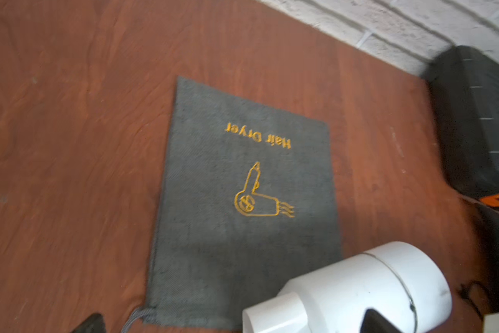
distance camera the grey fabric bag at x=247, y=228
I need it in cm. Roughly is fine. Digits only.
27
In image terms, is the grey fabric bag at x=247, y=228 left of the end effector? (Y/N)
N.
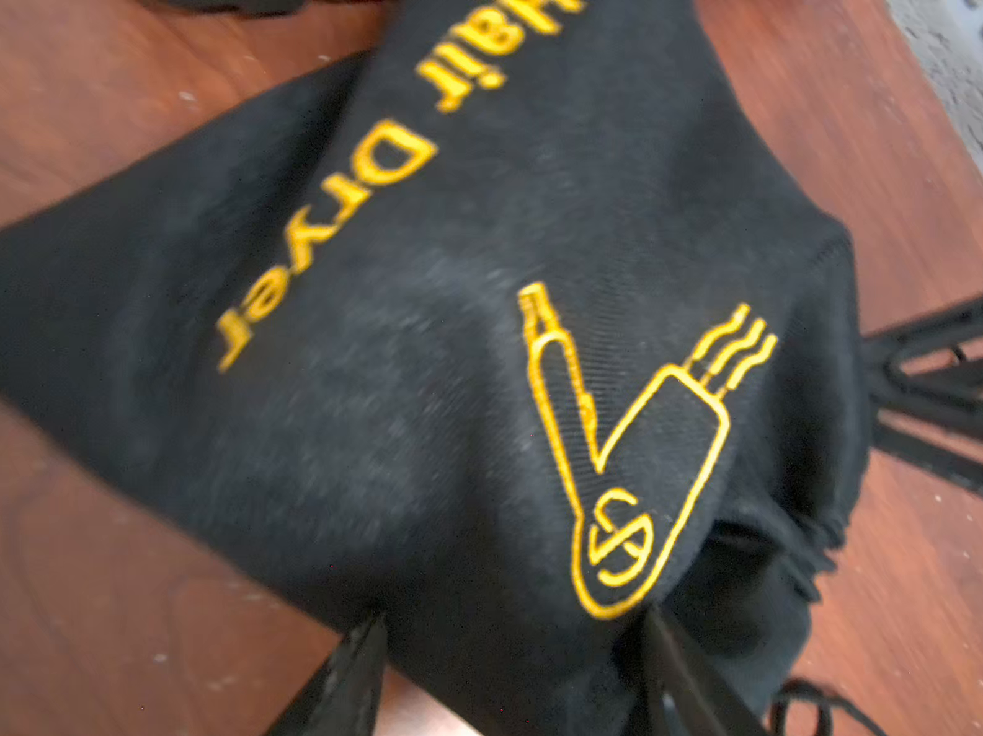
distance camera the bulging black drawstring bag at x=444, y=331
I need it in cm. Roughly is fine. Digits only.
9
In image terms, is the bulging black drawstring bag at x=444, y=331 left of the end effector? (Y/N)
Y.
